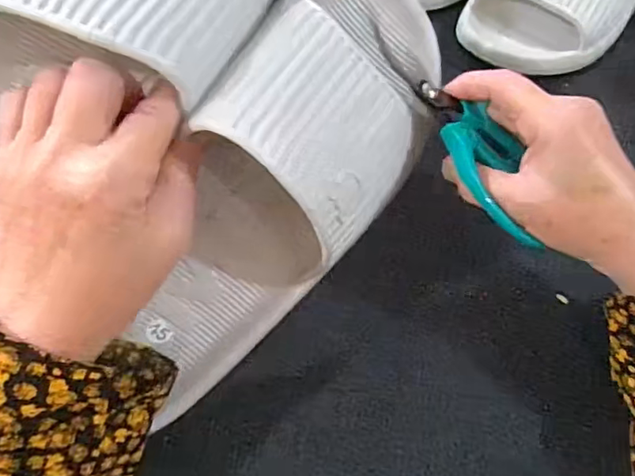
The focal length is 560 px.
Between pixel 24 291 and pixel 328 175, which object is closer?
pixel 24 291

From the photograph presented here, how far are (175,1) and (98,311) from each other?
0.134m

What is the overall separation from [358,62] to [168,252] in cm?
13.1

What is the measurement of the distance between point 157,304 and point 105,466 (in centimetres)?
7.7

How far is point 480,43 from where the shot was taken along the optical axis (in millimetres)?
403

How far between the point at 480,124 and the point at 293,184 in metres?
0.120

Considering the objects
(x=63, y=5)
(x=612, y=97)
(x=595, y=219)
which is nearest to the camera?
(x=63, y=5)

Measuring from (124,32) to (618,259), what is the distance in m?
0.242

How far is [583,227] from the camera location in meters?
0.261

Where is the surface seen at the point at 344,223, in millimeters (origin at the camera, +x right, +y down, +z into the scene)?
(14, -8, 280)

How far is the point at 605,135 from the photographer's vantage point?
0.843ft

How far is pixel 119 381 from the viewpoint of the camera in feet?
0.977

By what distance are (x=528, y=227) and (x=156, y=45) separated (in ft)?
0.633

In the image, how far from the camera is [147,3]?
0.236m

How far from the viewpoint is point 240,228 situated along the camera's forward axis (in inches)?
12.62

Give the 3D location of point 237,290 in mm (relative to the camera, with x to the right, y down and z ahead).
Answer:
(-42, 27, 309)

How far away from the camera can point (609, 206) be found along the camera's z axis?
251 mm

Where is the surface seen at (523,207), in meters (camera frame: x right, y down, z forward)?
(0.104, -0.016, 0.273)

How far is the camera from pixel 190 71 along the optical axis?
0.798ft

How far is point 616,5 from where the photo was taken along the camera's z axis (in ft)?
1.314

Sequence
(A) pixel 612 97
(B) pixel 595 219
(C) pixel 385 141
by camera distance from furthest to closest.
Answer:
1. (A) pixel 612 97
2. (C) pixel 385 141
3. (B) pixel 595 219

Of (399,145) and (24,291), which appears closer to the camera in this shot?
(24,291)

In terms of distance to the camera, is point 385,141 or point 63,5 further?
point 385,141
